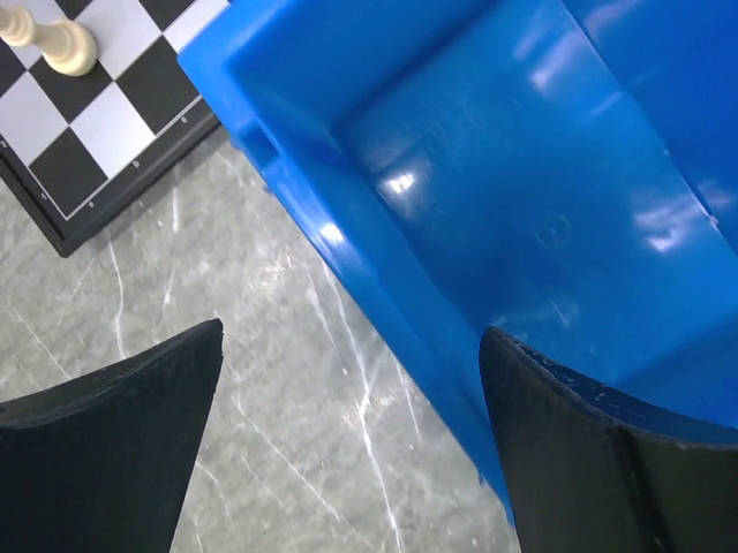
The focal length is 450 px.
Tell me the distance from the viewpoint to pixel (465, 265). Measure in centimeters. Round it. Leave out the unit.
24
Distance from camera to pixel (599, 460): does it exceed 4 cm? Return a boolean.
True
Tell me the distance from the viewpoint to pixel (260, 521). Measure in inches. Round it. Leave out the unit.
11
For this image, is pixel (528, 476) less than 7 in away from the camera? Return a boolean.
True
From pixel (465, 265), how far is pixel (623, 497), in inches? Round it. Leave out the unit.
7
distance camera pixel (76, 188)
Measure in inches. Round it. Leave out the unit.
9
